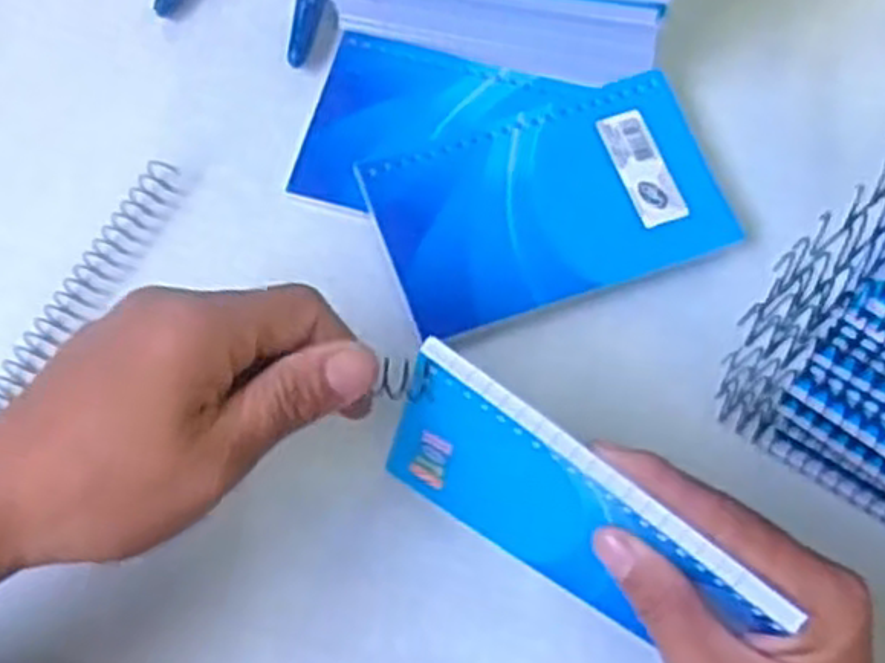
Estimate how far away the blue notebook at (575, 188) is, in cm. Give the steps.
Edges: (391, 264), (705, 156)
Physical span: about 13.0 cm
Apparent span = sqrt((705 - 391)^2 + (264 - 156)^2) = 332 px
Focal length: about 1030 px
Depth = focal length * physical span / apparent span = 1030 * 13.0 / 332 = 40.3 cm
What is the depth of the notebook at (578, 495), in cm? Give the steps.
Edges: (415, 356), (797, 634)
Physical span: about 15.0 cm
Apparent span = sqrt((797 - 415)^2 + (634 - 356)^2) = 472 px
Depth = focal length * physical span / apparent span = 1030 * 15.0 / 472 = 32.7 cm
